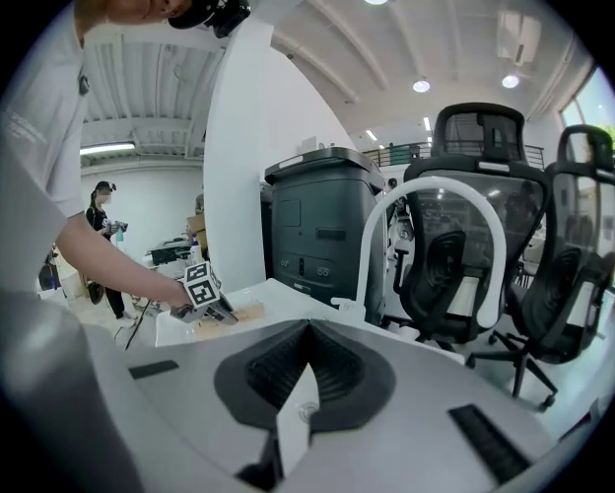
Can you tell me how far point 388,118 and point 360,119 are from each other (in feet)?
3.505

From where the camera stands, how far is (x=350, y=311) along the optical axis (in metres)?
0.268

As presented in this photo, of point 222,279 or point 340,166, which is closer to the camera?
point 340,166

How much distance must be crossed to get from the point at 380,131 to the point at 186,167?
6.279 m

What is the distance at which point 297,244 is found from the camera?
0.679m

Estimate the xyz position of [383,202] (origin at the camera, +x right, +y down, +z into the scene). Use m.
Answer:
(0.113, -0.065, 0.202)

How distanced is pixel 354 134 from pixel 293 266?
6404mm

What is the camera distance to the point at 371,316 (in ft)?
2.302

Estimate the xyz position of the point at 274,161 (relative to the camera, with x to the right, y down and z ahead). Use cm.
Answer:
(-39.8, -102.9, 162.8)

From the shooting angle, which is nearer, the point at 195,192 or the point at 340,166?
the point at 340,166

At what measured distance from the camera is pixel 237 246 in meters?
0.663

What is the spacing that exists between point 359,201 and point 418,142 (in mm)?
5736

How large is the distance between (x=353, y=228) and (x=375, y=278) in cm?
29.8

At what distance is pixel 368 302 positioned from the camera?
0.637 meters

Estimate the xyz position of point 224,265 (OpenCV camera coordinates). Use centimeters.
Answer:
(-38.1, 8.8, 62.7)

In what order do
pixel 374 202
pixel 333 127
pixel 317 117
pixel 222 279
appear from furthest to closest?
pixel 333 127
pixel 317 117
pixel 222 279
pixel 374 202

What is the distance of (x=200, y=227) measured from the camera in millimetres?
1600

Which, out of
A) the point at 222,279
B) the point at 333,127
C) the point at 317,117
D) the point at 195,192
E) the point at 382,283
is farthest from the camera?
the point at 195,192

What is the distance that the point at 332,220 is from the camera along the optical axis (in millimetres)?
560

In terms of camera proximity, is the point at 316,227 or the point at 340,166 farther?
the point at 316,227

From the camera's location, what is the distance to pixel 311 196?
23.39 inches

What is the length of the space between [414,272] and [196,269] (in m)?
0.742

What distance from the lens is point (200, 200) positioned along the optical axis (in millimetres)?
2666
